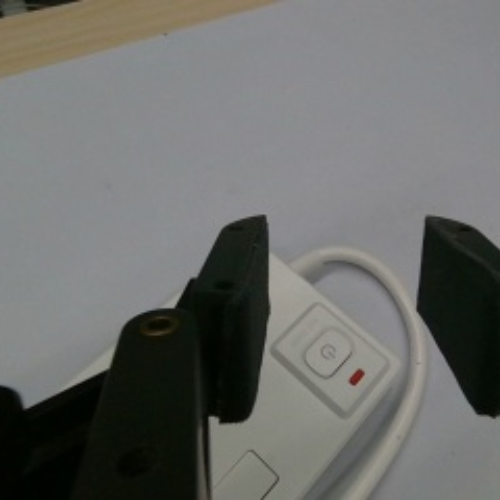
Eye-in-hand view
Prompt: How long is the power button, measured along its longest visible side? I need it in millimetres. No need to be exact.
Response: 17 millimetres.

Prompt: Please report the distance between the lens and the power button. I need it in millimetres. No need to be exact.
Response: 170 millimetres.

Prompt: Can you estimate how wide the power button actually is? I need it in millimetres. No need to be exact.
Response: 12 millimetres.

